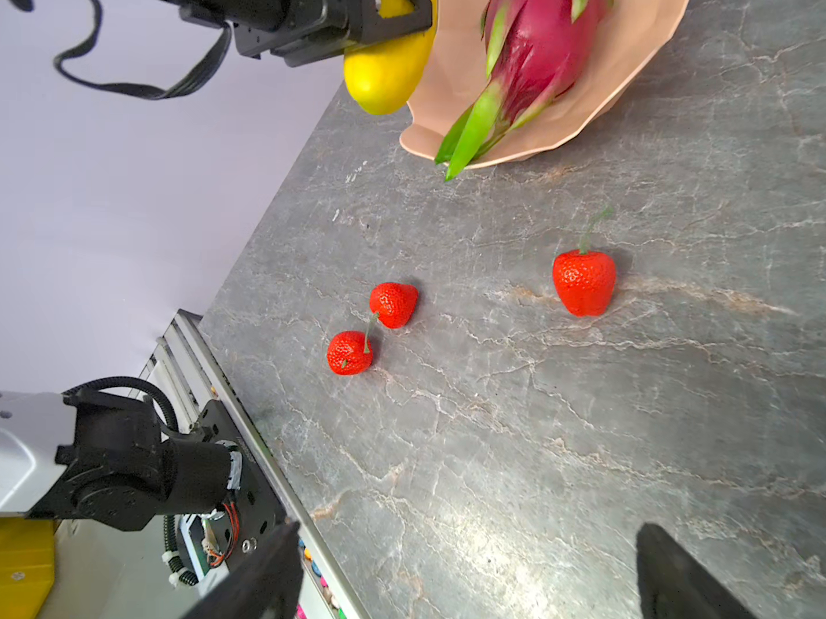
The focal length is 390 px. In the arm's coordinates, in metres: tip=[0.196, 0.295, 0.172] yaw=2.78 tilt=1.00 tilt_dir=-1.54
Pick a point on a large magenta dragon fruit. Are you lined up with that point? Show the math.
Large magenta dragon fruit: pixel (536, 25)
Spot straight below the gripper: (607, 526)
Gap right in the image ≈ 0.017 m, ignoring height (the point only appears left of the landing spot because of the viewpoint)
Gap up in the image ≈ 0.279 m
Image right, in the arm's axes = (cos(yaw), sin(yaw)) = (cos(2.78), sin(2.78)) = (-0.935, 0.354)
Image up, in the arm's axes = (-sin(yaw), cos(yaw)) = (-0.354, -0.935)
Move = gap right · image right + gap up · image up = 0.017 · (-0.935, 0.354) + 0.279 · (-0.354, -0.935) = (-0.115, -0.255) m
Target = tip + move = (0.196, 0.295) + (-0.115, -0.255) = (0.081, 0.040) m
Distance to move = √((-0.115)² + (-0.255)²) = 0.280 m
Lined up (within 0.02 m)? 0.280 ≥ 0.02, so no
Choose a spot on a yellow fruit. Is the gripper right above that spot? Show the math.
Yellow fruit: pixel (386, 66)
Spot straight below the gripper: (607, 526)
Gap right in the image ≈ -0.055 m
Gap up in the image ≈ 0.221 m
Image right, in the arm's axes = (cos(yaw), sin(yaw)) = (cos(2.78), sin(2.78)) = (-0.935, 0.354)
Image up, in the arm's axes = (-sin(yaw), cos(yaw)) = (-0.354, -0.935)
Move = gap right · image right + gap up · image up = -0.055 · (-0.935, 0.354) + 0.221 · (-0.354, -0.935) = (-0.027, -0.226) m
Target = tip + move = (0.196, 0.295) + (-0.027, -0.226) = (0.169, 0.069) m
Distance to move = √((-0.027)² + (-0.226)²) = 0.228 m
Lined up (within 0.02 m)? 0.228 ≥ 0.02, so no
